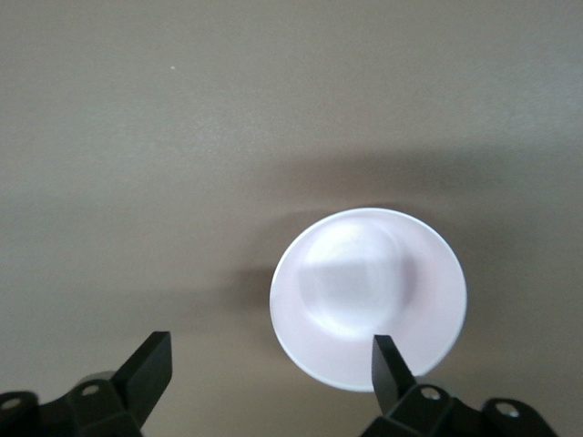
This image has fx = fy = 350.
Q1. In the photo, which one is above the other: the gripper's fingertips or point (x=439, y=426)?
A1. The gripper's fingertips appear above point (x=439, y=426) in the photo.

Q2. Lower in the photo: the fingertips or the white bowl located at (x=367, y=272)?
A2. The fingertips are lower in the photo.

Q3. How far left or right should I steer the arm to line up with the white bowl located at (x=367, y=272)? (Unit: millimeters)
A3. 65 millimeters right to line up with the white bowl located at (x=367, y=272).

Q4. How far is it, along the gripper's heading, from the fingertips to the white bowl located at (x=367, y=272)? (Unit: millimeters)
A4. About 101 millimeters, forward only.

